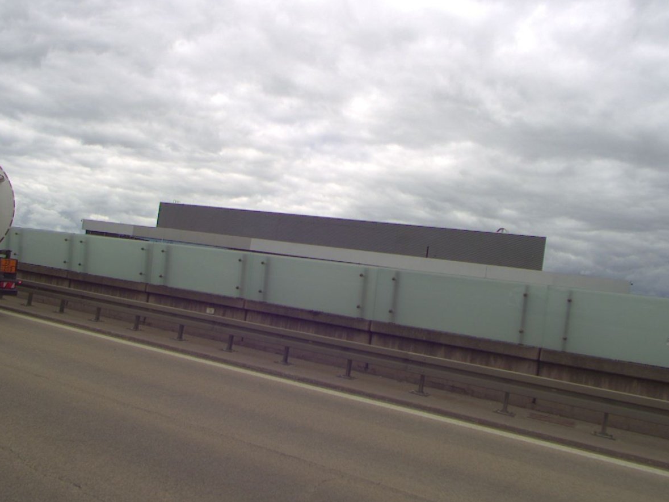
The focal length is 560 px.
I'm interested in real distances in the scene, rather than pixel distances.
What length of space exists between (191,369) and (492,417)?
4.60 m

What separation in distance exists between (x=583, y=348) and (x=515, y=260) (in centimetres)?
6601

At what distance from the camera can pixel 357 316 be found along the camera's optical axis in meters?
11.1

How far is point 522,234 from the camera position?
239 ft

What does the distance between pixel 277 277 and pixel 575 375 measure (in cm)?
589

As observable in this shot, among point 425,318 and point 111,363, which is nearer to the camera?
point 111,363

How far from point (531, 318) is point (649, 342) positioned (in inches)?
66.5

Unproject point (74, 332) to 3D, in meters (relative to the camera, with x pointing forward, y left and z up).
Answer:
(11.03, 5.36, -1.61)

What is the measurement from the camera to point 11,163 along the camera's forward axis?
11.2 meters

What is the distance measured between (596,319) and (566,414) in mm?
1541

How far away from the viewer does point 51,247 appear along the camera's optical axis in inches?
604

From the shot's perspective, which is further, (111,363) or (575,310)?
(575,310)

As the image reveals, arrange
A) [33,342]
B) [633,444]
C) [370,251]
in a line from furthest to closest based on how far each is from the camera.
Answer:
[370,251] > [33,342] > [633,444]

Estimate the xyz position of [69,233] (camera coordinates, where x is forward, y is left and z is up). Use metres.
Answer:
(14.98, 7.37, 0.48)

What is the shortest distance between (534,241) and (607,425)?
67.4m

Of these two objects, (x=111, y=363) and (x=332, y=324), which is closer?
(x=111, y=363)

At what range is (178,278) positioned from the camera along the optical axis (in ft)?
43.3

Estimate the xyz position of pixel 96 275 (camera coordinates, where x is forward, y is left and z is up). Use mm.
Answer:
(14437, 6385, -626)

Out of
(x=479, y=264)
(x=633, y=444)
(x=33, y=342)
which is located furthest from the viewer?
(x=479, y=264)

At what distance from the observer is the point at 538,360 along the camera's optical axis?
9.61 m

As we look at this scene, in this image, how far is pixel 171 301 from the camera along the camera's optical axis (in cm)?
1320

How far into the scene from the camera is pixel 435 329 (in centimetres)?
1046

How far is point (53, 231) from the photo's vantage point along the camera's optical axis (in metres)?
15.4
